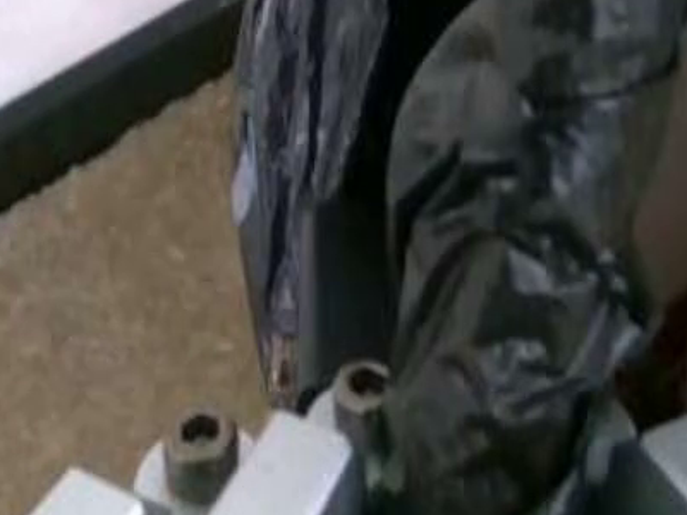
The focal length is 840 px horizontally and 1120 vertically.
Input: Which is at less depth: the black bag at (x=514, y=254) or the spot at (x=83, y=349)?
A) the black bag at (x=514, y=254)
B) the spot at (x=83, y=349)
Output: A
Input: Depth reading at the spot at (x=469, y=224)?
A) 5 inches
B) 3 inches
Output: B
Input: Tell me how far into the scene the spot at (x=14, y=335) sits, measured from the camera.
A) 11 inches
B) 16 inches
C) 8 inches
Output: B
